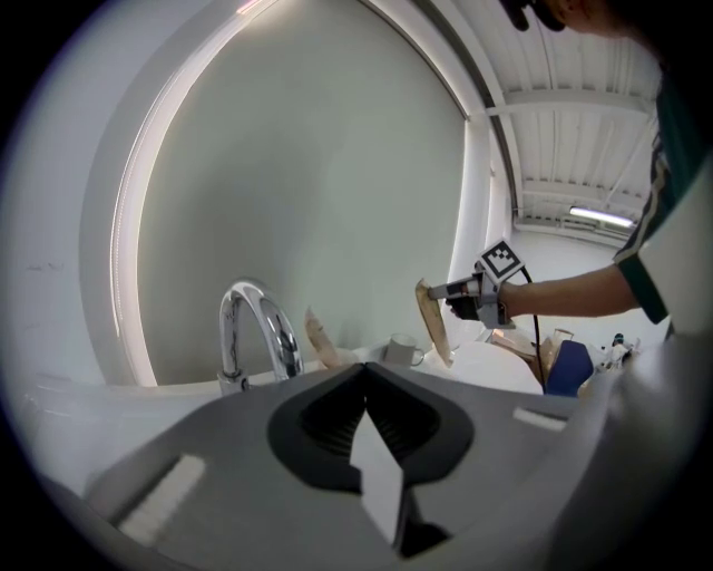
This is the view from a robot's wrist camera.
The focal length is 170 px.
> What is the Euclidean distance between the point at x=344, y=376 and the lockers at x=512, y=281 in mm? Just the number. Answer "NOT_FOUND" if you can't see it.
NOT_FOUND
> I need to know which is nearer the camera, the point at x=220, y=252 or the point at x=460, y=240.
point at x=220, y=252
